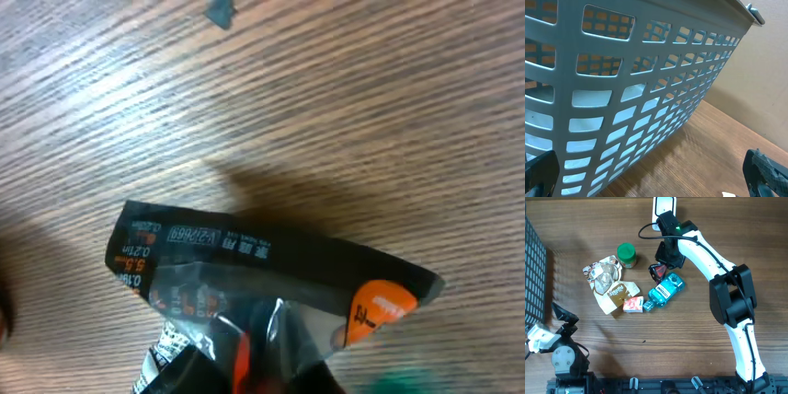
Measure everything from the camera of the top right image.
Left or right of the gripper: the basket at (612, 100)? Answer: left
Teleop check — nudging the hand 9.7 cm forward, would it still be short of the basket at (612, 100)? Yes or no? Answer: no
